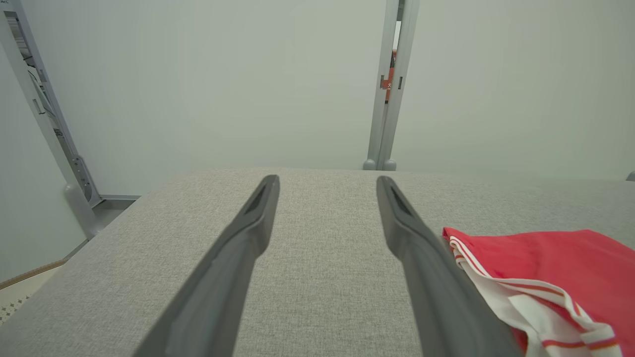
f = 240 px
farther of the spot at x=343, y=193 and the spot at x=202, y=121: spot at x=202, y=121
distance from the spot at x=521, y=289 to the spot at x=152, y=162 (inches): 37.5
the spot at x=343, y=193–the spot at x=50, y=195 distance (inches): 28.3
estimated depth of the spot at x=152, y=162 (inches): 31.5
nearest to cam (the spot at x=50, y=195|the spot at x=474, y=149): spot at x=50, y=195
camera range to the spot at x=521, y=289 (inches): 7.6
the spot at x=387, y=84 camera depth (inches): 27.2
